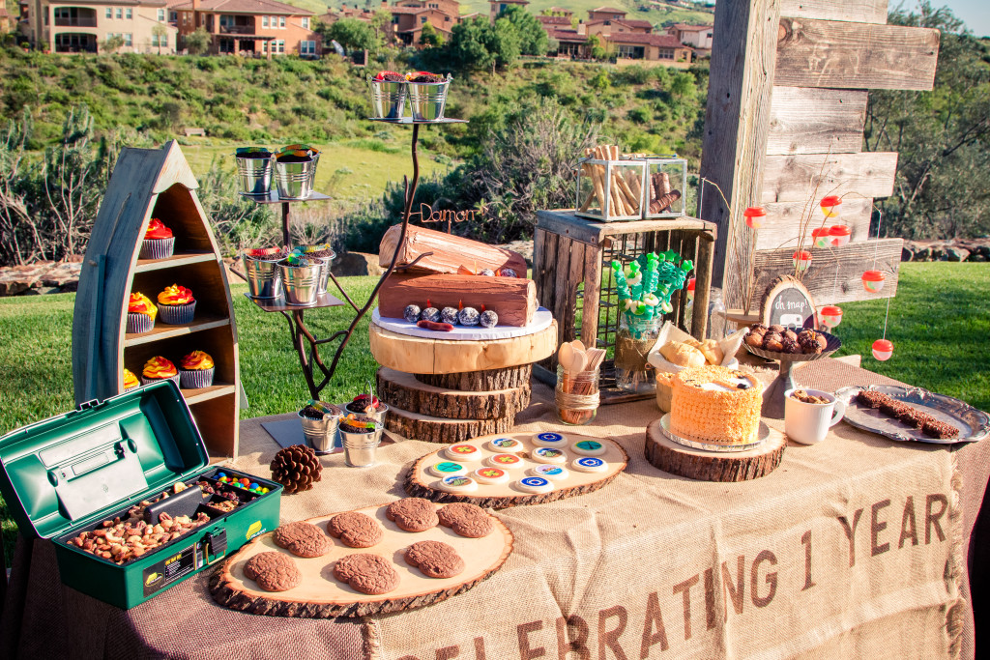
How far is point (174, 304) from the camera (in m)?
2.277
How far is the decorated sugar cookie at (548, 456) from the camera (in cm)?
236.7
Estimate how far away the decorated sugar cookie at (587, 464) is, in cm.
230.5
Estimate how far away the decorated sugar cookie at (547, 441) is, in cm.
249.4
